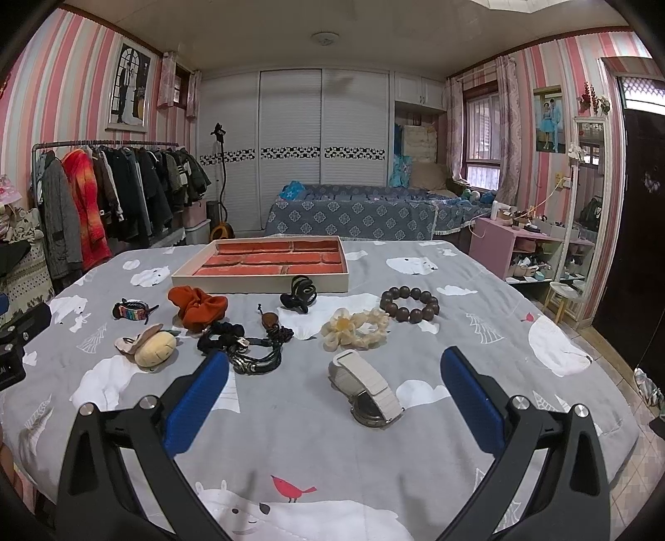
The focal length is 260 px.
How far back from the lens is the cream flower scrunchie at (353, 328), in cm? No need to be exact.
29
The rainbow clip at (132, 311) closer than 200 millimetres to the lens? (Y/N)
N
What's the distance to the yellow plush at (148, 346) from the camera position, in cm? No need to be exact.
23
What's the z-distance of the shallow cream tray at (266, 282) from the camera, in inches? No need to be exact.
16
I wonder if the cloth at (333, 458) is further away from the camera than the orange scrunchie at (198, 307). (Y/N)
N
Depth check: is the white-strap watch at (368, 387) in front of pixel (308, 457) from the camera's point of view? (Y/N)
N
